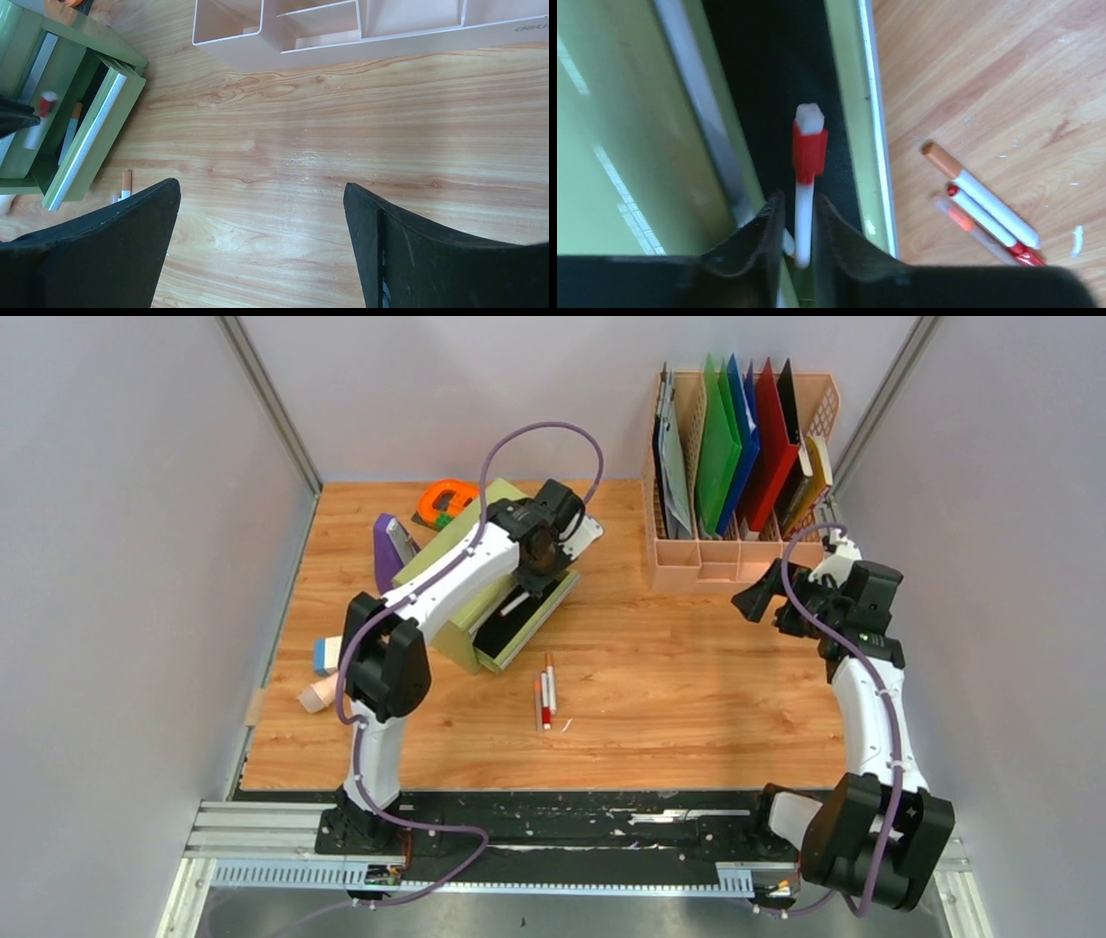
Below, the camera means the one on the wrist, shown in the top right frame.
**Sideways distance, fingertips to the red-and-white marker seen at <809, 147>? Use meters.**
Right by 0.005 meters

